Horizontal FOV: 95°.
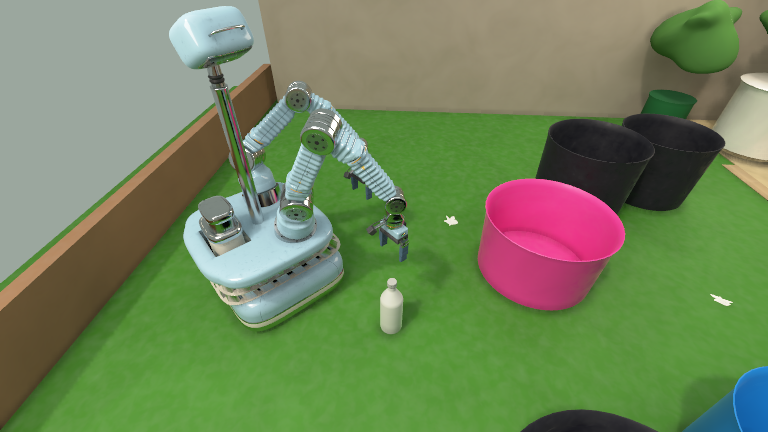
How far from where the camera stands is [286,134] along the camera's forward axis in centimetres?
283.1

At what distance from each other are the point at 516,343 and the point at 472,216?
0.802 meters

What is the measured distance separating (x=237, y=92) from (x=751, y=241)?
3351 millimetres

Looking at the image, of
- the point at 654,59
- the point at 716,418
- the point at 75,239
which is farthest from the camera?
the point at 654,59

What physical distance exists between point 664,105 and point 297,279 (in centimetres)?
298.4

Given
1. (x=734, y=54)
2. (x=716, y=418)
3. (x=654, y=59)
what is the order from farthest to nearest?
(x=654, y=59)
(x=734, y=54)
(x=716, y=418)

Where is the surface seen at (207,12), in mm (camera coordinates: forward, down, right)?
(894, -519, -450)

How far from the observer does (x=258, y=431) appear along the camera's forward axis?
45.49 inches

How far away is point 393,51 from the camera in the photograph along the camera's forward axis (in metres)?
2.886

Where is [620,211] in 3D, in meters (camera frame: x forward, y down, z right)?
(2.062, -0.026, 1.391)

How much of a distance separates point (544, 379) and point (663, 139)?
1.852 meters

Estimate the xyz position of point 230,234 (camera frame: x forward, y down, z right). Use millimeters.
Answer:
(1253, 66, -548)

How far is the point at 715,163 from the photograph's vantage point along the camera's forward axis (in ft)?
8.161

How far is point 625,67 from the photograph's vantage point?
111.42 inches

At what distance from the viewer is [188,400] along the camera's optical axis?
123.1cm

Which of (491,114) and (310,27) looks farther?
(491,114)

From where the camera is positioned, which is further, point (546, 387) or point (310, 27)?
point (310, 27)

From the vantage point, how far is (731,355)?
53.71 inches

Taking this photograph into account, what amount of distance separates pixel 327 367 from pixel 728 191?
2660 mm

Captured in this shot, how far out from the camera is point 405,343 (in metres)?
1.402

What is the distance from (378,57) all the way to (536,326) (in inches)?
94.66

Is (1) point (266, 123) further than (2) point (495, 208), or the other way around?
(2) point (495, 208)

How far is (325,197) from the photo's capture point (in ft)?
7.104
